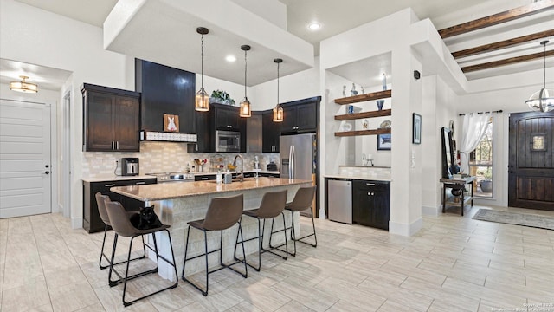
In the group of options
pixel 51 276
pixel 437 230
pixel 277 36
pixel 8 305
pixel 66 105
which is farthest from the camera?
pixel 66 105

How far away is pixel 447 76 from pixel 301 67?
3464mm

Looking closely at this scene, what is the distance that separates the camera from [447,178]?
6.10m

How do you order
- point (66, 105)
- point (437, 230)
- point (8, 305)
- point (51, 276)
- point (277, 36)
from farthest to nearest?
point (66, 105)
point (437, 230)
point (277, 36)
point (51, 276)
point (8, 305)

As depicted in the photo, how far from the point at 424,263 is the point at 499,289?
717 mm

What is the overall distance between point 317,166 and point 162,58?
337 centimetres

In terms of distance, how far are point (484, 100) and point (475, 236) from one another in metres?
4.58

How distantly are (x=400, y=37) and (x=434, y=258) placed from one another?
3321 millimetres

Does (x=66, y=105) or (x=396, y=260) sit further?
(x=66, y=105)

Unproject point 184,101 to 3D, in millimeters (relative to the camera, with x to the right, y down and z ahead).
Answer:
(-1914, -1123, 5605)

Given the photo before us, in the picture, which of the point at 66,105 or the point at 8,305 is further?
the point at 66,105

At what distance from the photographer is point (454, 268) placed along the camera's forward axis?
3.09 metres

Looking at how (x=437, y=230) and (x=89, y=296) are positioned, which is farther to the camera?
(x=437, y=230)

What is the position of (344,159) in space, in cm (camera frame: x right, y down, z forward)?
(146, 7, 587)

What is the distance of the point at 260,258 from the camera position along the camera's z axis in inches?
132

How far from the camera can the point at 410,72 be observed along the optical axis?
169 inches

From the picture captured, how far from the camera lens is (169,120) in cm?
532

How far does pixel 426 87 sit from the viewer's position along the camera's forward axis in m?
5.75

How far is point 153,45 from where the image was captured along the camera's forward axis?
3.52m

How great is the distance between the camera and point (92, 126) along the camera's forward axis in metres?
4.57

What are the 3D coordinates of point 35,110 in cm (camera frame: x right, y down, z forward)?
(-508, -96, 569)

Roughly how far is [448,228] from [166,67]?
6031 millimetres

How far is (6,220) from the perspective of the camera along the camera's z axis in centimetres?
516
